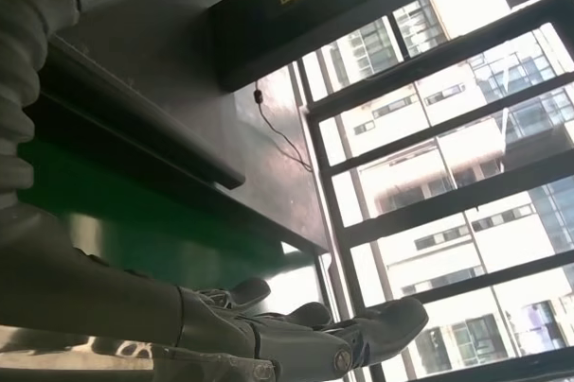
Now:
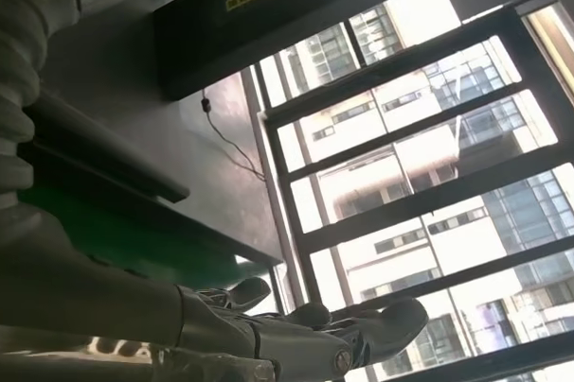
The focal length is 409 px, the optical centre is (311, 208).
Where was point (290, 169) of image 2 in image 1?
[331, 163]
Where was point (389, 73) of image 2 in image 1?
[432, 65]
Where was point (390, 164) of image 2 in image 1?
[432, 159]
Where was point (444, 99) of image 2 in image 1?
[490, 92]
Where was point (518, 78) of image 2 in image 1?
[572, 67]
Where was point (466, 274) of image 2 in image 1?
[508, 273]
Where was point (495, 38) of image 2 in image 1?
[548, 25]
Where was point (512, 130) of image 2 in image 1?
[564, 124]
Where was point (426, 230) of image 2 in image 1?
[470, 226]
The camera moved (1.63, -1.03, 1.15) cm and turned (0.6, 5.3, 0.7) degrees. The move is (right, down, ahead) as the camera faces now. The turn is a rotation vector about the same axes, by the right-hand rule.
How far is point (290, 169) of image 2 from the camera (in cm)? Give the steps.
In image 1: (331, 163)
Lens distortion: small
Corrected for the turn = (331, 163) rotated by (-0.6, -5.3, -0.7) degrees = (293, 167)
Parallax in x = 293 - 290 = 3 px, too small to triangulate
Depth ≈ 384.5 cm
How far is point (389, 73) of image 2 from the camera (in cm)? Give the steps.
In image 1: (432, 65)
Lens distortion: small
Corrected for the turn = (432, 65) rotated by (-0.6, -5.3, -0.7) degrees = (390, 72)
Parallax in x = 390 - 389 = 1 px, too small to triangulate
Depth ≈ 359.1 cm
